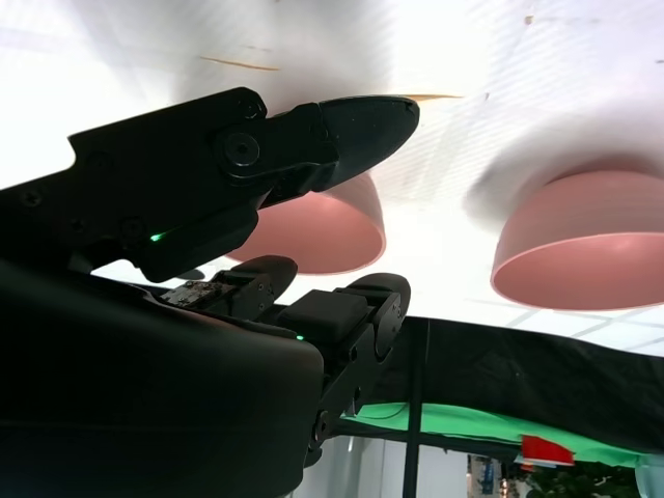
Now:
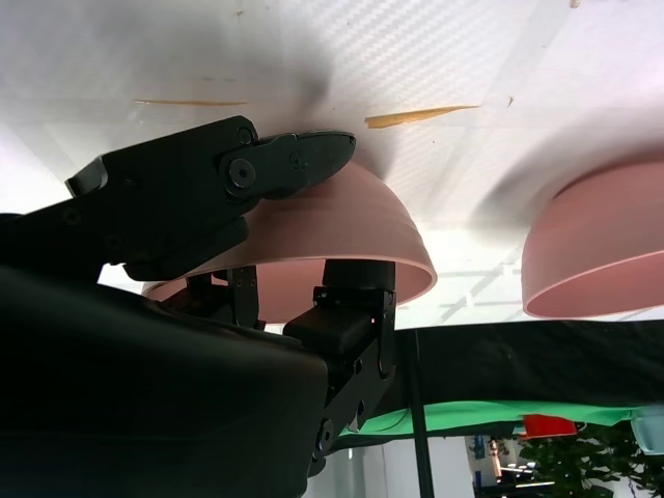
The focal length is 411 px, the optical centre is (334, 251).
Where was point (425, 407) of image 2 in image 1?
[424, 404]
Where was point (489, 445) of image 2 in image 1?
[499, 483]
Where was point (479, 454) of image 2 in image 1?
[487, 489]
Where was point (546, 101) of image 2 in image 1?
[516, 101]
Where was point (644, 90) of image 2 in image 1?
[602, 103]
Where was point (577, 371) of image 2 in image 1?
[585, 404]
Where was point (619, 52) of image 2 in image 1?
[573, 66]
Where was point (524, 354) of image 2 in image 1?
[533, 375]
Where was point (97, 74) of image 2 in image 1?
[174, 33]
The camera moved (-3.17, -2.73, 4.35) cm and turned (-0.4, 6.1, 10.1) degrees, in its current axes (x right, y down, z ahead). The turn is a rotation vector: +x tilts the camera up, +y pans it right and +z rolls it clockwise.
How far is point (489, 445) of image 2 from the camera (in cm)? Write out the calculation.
In image 1: (499, 483)
Lens distortion: small
With the camera's turn undone = (499, 483) rotated by (0.4, -6.1, -10.1) degrees = (485, 443)
Parallax in x = 485 − 489 = -4 px, too small to triangulate
Estimated depth ≈ 460.7 cm
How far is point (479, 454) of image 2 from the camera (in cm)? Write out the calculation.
In image 1: (487, 489)
Lens distortion: small
With the camera's turn undone = (487, 489) rotated by (0.4, -6.1, -10.1) degrees = (476, 451)
Parallax in x = 476 − 479 = -3 px, too small to triangulate
Estimated depth ≈ 461.6 cm
